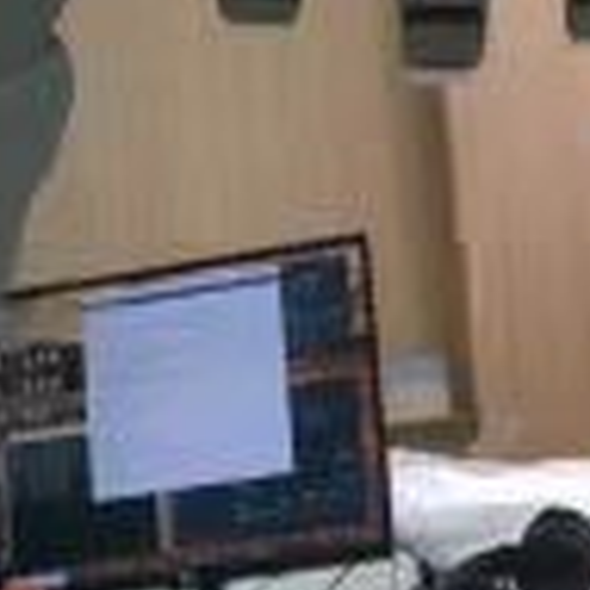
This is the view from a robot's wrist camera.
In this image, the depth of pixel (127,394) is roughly 1.2 m.
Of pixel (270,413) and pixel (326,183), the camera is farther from pixel (326,183).
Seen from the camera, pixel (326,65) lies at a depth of 2.7 m.
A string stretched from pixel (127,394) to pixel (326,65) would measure 1.7 m.
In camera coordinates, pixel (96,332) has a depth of 1.2 m.
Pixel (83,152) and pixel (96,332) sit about 1.7 m from each other.
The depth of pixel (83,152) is 2.8 m.
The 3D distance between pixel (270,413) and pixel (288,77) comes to 1.7 m.
